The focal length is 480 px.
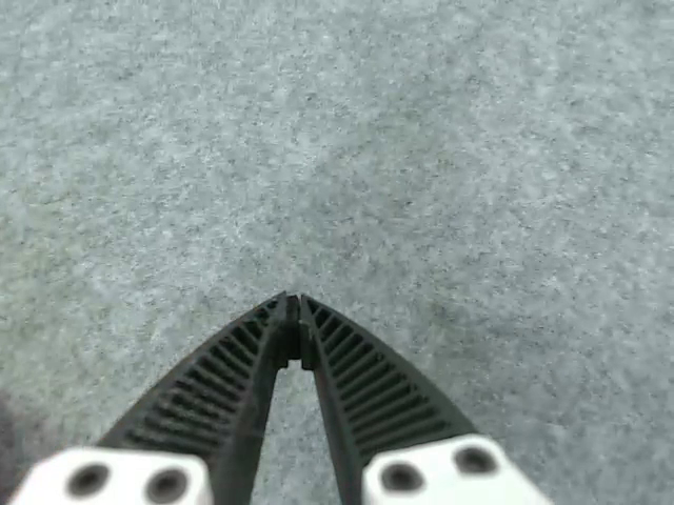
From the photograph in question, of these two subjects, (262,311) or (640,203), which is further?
(640,203)

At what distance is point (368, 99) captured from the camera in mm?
212

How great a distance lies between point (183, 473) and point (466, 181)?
0.163 meters

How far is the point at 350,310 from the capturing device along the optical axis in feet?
0.606

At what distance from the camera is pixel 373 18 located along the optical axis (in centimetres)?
22.5

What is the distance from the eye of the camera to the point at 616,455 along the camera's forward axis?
16.9 centimetres

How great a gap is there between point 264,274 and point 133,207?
0.203ft

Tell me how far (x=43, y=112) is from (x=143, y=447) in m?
0.187

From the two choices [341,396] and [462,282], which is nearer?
[341,396]

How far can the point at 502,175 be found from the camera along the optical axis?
201 mm

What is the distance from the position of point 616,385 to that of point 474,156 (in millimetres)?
103

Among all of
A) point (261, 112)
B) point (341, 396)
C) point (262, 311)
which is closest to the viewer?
point (341, 396)

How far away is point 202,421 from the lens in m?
0.086

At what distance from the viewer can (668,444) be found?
0.170 metres

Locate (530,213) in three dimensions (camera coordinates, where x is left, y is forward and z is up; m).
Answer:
(-0.081, 0.196, 0.014)

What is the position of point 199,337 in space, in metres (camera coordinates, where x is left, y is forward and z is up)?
(0.050, 0.181, -0.034)

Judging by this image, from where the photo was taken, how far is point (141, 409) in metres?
0.087

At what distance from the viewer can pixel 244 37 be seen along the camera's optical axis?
22.3 centimetres

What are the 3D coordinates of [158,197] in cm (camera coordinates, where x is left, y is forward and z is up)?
(7.2, 19.9, 2.1)

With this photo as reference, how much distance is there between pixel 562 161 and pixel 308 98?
0.112m

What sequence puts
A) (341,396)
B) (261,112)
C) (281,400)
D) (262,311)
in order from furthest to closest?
(261,112) → (281,400) → (262,311) → (341,396)

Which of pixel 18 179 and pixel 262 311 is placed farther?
pixel 18 179

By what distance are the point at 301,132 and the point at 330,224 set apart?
45 mm
